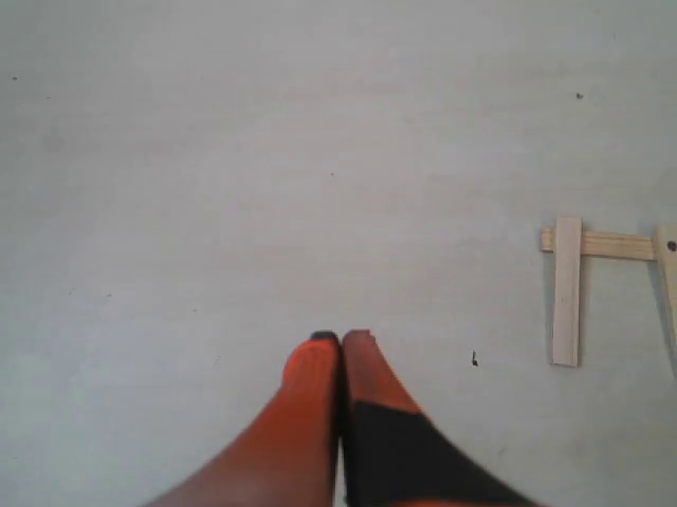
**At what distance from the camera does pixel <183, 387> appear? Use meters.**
0.375 m

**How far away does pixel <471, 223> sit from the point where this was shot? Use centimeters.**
41.6 cm

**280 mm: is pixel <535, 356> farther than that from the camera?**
Yes

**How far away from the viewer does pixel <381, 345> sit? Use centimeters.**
38.3 cm

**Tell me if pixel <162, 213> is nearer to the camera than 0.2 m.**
No

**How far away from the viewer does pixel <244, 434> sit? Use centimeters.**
7.6 cm

